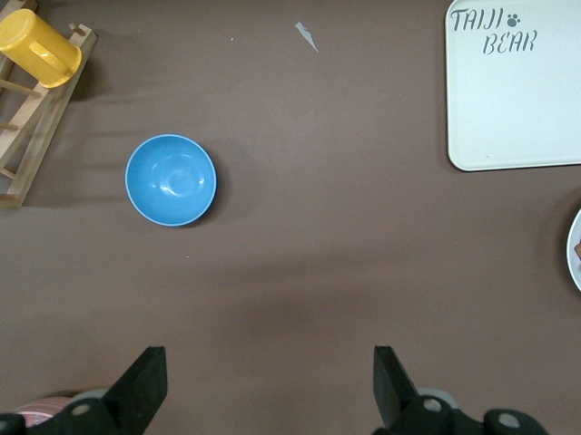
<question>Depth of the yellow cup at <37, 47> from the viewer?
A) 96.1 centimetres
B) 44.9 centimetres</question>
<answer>B</answer>
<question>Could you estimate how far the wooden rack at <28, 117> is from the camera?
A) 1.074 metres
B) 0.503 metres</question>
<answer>B</answer>
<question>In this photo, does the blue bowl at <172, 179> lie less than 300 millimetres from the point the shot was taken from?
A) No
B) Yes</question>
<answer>A</answer>
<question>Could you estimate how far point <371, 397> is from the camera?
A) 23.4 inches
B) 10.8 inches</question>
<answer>A</answer>
